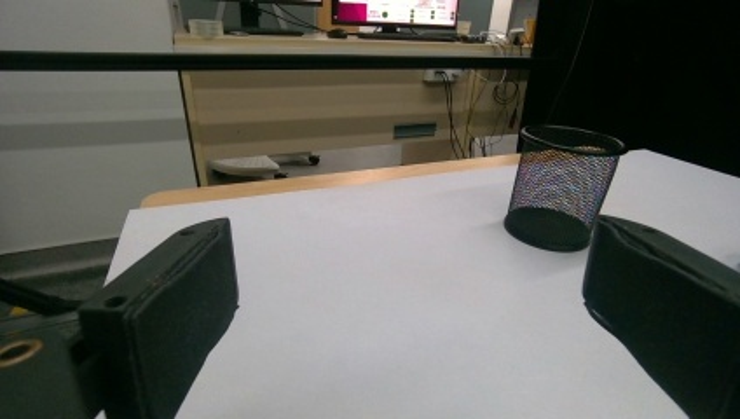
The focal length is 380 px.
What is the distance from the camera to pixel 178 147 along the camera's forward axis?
1307 mm

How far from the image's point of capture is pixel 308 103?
145.0cm

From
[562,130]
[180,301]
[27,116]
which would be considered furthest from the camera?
[27,116]

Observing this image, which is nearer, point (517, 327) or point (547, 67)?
point (517, 327)

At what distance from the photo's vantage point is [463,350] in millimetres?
240

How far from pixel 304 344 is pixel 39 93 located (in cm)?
134.9

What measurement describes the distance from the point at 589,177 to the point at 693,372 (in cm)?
29.2

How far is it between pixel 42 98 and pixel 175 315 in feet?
4.775

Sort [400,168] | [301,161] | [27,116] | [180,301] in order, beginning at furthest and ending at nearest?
[301,161] > [27,116] > [400,168] > [180,301]

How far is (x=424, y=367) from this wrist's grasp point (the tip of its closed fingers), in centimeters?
14.4

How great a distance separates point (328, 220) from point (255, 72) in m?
1.118

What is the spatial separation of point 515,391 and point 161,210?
1.194 feet

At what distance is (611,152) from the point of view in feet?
1.019

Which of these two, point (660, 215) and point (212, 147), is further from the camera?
point (212, 147)

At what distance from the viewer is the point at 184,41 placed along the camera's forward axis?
1179mm

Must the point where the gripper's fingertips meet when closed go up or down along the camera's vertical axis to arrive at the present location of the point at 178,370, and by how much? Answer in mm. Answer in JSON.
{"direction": "down", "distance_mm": 21}

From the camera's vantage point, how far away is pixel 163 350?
0.061 meters

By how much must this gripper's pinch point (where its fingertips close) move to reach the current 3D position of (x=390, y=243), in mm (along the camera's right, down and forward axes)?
(9, 24, 240)

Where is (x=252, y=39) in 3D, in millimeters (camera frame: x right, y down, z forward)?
(-404, -582, 1287)

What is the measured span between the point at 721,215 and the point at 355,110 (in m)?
1.261

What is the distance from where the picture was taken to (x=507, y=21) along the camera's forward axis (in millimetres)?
4703

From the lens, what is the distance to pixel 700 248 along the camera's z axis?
36.9cm

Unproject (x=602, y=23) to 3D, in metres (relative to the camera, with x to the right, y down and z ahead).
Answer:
(0.825, -0.661, 1.333)

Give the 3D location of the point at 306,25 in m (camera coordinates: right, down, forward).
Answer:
(-0.305, -0.877, 1.794)

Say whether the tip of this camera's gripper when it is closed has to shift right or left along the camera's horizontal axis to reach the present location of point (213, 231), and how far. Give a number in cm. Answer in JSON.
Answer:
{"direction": "left", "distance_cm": 4.4}

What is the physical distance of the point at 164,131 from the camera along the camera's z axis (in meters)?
1.272

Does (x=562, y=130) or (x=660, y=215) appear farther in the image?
(x=660, y=215)
